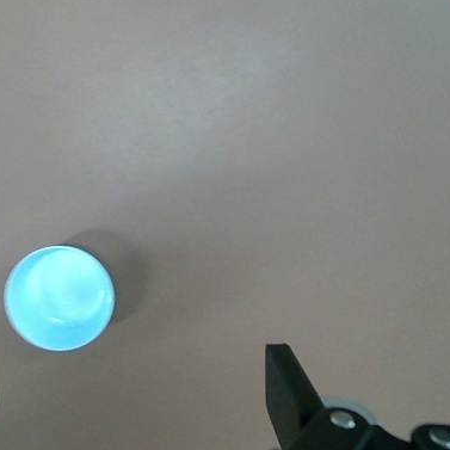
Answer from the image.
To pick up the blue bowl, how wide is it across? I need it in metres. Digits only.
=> 0.123
